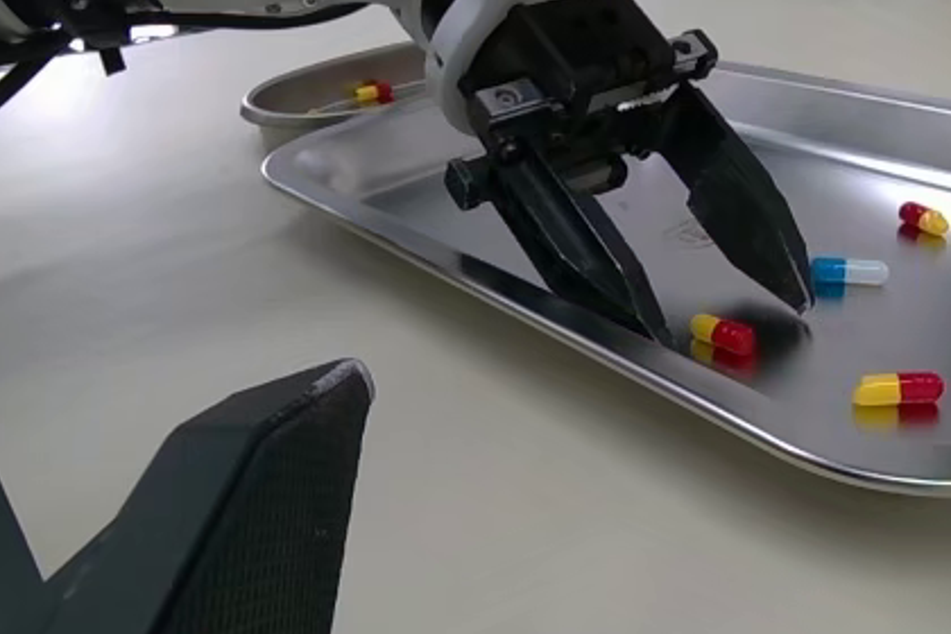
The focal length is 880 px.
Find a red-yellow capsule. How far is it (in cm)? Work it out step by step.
Position in the image: (725, 333)
Opposite edges: (692, 327), (756, 343)
Size in the image = sqrt((756 - 692)^2 + (343 - 327)^2) = 66 px
True size ≈ 1.8 cm
Depth = focal length * true size / size in the image = 880 * 1.8 / 66 = 24.0 cm
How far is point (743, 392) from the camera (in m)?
0.19
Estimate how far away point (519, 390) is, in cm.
23.0
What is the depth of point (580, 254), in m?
0.23
